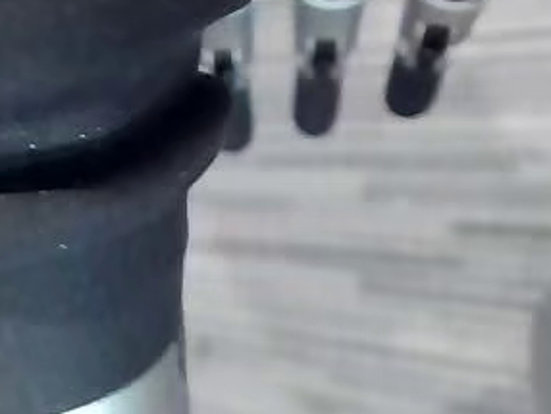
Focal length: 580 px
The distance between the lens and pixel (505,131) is 545 mm.
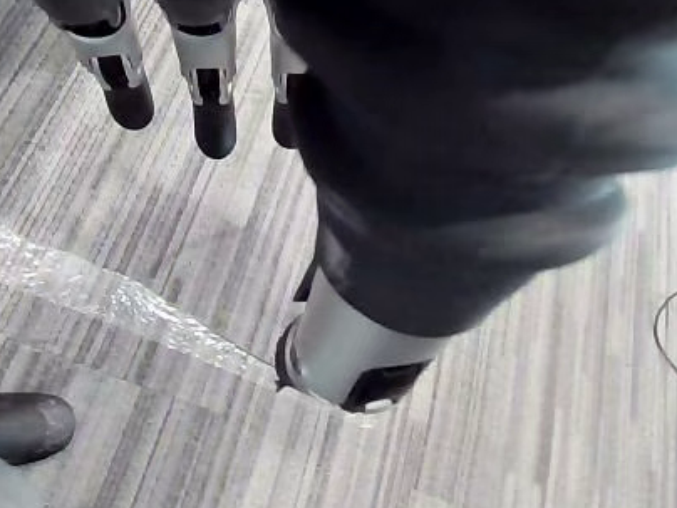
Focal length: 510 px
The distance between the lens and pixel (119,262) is 585 mm.
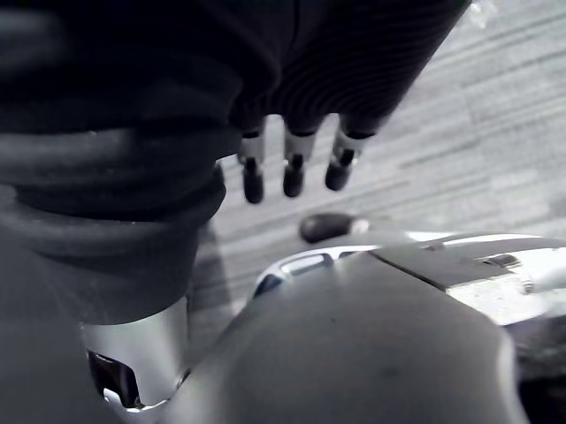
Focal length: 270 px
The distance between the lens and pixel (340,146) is 152 mm.
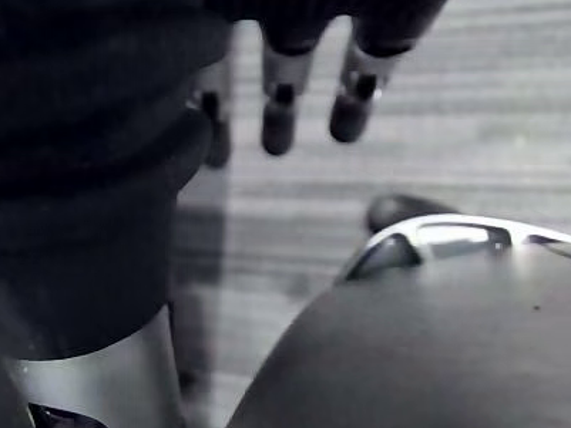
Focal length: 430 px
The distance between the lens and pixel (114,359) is 71 mm.
